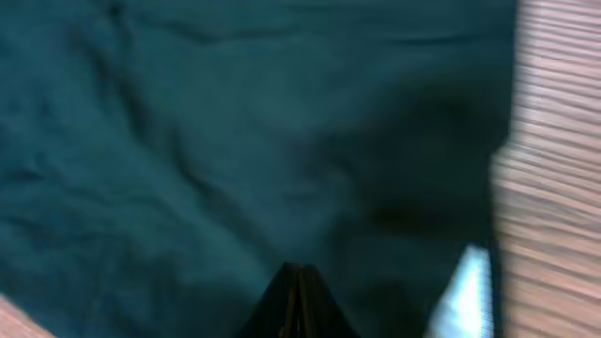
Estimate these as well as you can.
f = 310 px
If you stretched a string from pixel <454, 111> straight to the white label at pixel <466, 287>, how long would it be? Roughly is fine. 8 centimeters.
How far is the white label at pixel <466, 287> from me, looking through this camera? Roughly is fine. 14 centimeters.
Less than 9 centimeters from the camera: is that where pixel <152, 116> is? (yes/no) No.
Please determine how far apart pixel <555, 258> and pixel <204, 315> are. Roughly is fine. 18 centimeters.
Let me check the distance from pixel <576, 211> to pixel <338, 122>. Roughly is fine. 11 centimeters.
